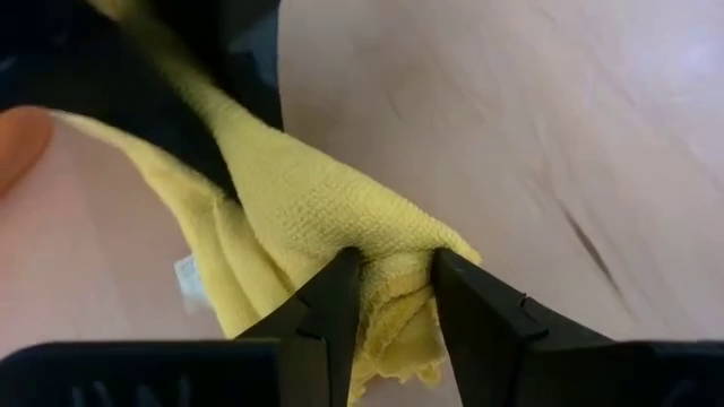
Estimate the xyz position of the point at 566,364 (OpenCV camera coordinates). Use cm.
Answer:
(2.7, 2.1, 4.9)

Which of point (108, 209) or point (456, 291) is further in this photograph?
point (108, 209)

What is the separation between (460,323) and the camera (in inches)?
3.45

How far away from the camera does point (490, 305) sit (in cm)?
7.1

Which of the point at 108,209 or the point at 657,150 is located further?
the point at 108,209

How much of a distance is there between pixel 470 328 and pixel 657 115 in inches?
4.43

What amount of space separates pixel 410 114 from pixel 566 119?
0.190 ft

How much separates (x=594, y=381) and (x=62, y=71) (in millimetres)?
109

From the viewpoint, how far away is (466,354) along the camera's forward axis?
0.280ft

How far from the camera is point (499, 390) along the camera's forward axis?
0.069 metres

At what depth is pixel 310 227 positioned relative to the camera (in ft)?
0.344

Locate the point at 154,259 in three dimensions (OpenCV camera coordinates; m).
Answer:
(-0.088, 0.022, 0.151)

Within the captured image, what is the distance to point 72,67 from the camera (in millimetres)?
78

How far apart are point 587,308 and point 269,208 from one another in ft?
0.349

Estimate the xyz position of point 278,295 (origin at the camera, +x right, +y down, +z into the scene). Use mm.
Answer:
(-26, 27, 111)

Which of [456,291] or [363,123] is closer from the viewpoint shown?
[456,291]

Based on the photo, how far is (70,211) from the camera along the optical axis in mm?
162

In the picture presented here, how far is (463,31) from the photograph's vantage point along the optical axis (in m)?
0.150

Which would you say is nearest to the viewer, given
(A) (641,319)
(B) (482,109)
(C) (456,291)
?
(C) (456,291)

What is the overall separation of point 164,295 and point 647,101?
7.84 inches

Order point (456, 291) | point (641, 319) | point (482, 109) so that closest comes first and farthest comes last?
point (456, 291)
point (641, 319)
point (482, 109)

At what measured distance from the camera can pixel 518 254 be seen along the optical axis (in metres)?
0.126

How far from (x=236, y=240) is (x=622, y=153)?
138 millimetres
